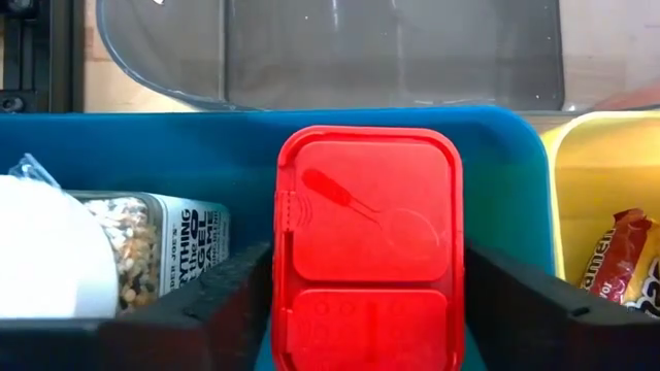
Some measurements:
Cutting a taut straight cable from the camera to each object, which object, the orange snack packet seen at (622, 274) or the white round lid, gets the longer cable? the orange snack packet
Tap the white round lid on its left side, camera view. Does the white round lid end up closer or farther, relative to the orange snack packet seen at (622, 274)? closer
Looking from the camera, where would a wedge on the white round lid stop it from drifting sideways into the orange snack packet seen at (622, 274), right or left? right
